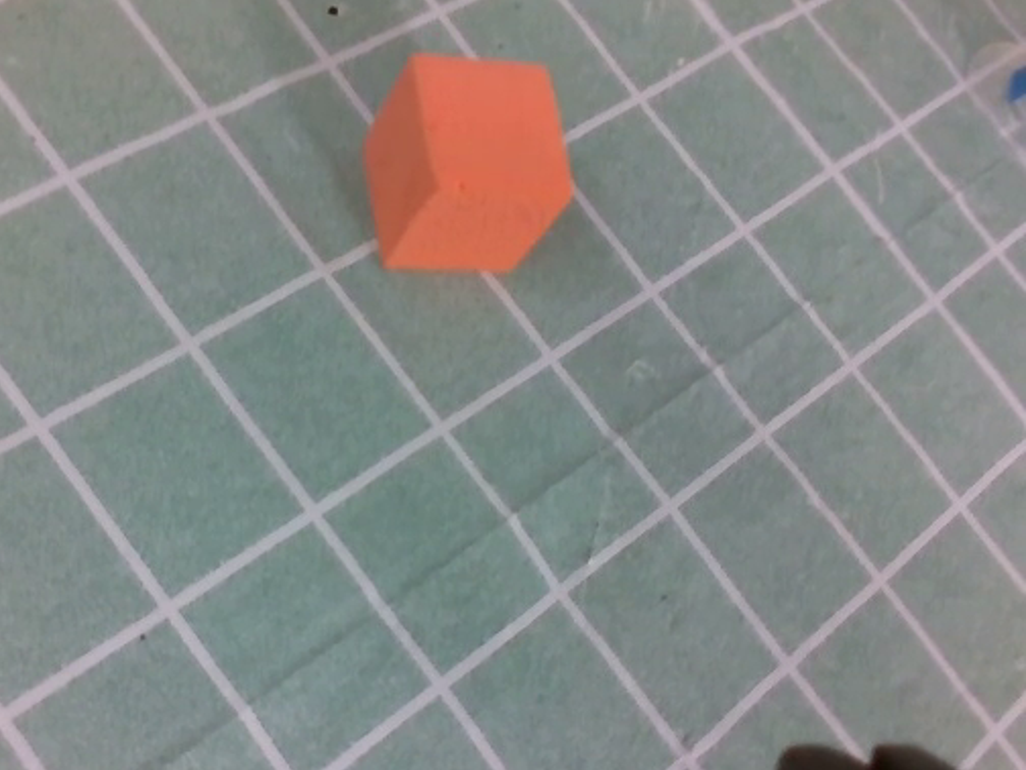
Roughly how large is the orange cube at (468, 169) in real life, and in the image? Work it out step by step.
Physical size ≈ 5.1 cm
Endpoints: (463, 270), (475, 58)
Apparent size = √((475 - 463)² + (270 - 58)²) = 212 px
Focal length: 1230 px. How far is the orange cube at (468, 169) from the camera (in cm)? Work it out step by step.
Depth = focal length × physical size / apparent size = 1230 × 5.1 / 212 = 29.6 cm
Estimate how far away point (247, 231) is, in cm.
30.2
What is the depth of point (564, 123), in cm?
34.7
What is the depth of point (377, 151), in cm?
31.1
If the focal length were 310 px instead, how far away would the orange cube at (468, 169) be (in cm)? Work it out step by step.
Depth = focal length × physical size / apparent size = 310 × 5.1 / 212 = 7.5 cm
